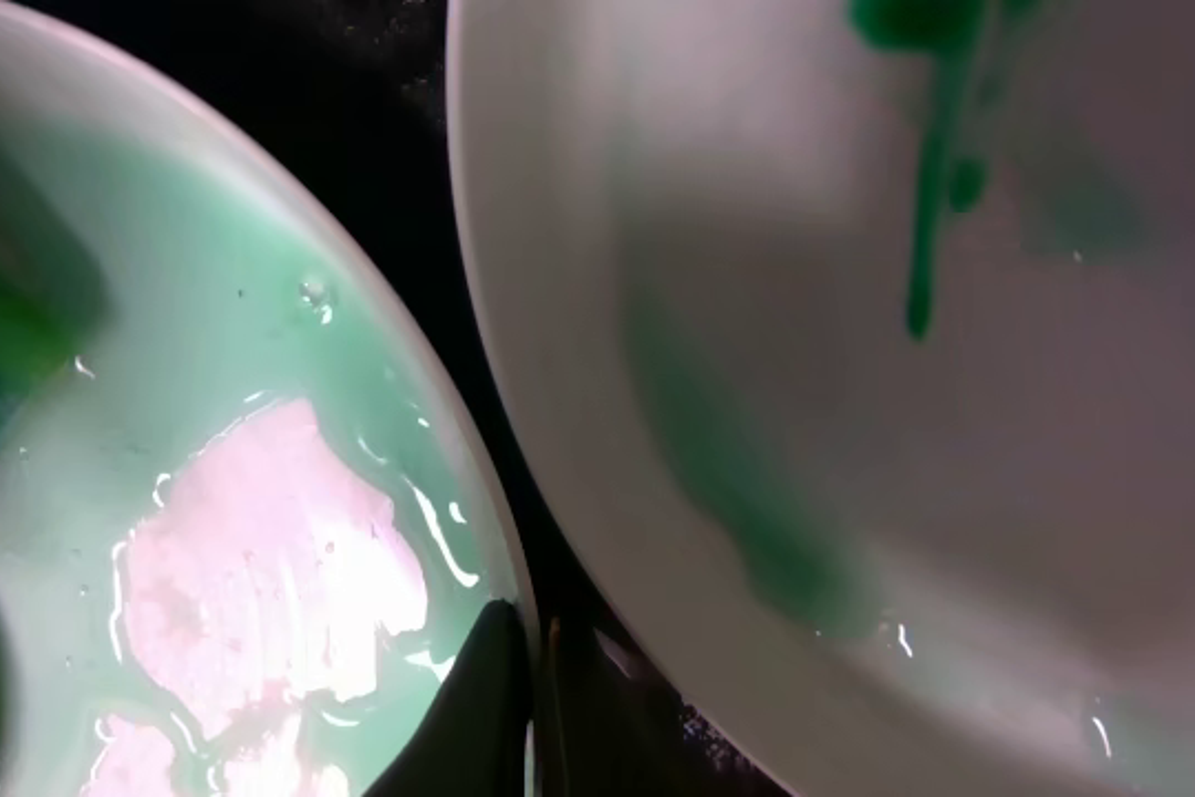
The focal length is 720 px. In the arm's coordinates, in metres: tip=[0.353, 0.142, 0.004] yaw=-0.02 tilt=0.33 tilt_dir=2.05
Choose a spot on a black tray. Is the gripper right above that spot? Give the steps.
Black tray: pixel (414, 222)
Spot straight below the gripper: (525, 635)
Error right in the image ≈ -0.016 m
Error up in the image ≈ 0.058 m
Image right, in the arm's axes = (cos(yaw), sin(yaw)) = (cos(-0.02), sin(-0.02)) = (1.000, -0.020)
Image up, in the arm's axes = (-sin(yaw), cos(yaw)) = (0.020, 1.000)
Move = error right × image right + error up × image up = -0.016 × (1.000, -0.020) + 0.058 × (0.020, 1.000) = (-0.015, 0.058) m
New position = tip + move = (0.353, 0.142) + (-0.015, 0.058) = (0.338, 0.200) m
Length of the move = √((-0.015)² + 0.058²) = 0.060 m
Lined up (within 0.02 m)? 0.060 ≥ 0.02, so no
